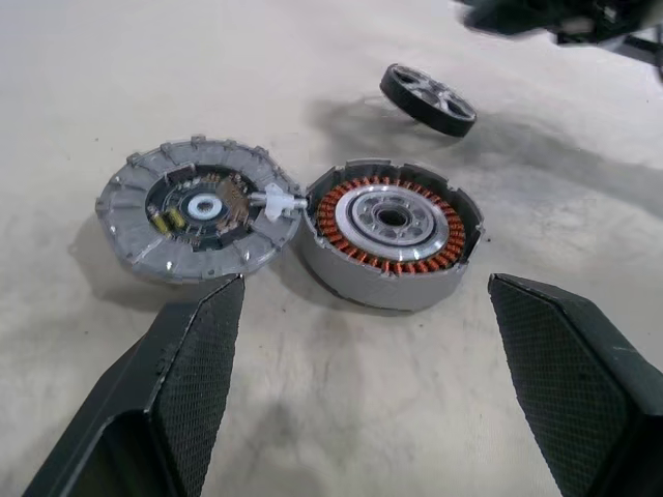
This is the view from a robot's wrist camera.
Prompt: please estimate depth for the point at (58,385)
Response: roughly 0.15 m

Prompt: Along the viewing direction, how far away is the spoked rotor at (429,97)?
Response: roughly 0.29 m

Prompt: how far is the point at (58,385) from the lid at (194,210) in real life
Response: roughly 0.09 m

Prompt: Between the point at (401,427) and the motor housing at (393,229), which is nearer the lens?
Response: the point at (401,427)

